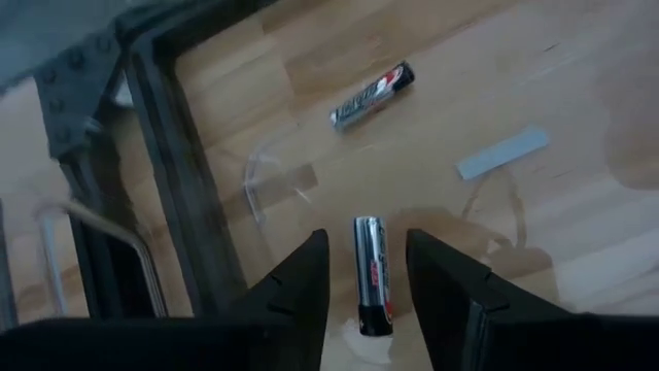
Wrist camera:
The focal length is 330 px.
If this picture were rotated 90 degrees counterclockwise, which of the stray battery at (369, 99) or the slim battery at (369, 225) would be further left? The stray battery.
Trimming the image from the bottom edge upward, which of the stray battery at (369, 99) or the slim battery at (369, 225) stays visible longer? The stray battery.
